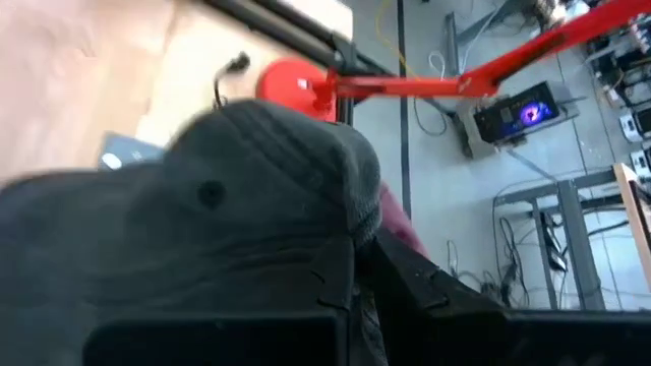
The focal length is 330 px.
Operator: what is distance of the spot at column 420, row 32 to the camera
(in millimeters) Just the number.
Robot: 2565
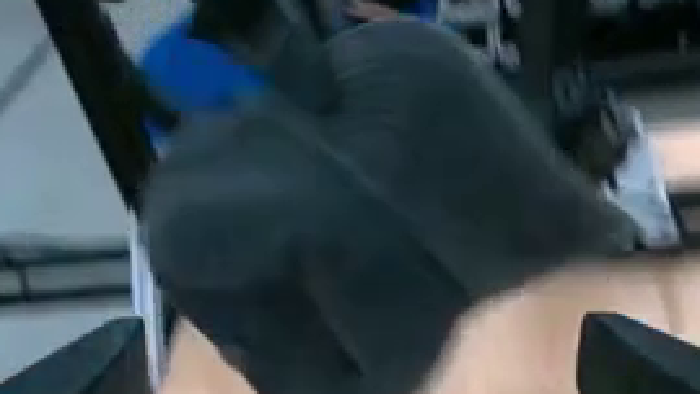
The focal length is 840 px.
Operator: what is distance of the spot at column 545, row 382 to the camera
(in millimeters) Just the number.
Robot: 656
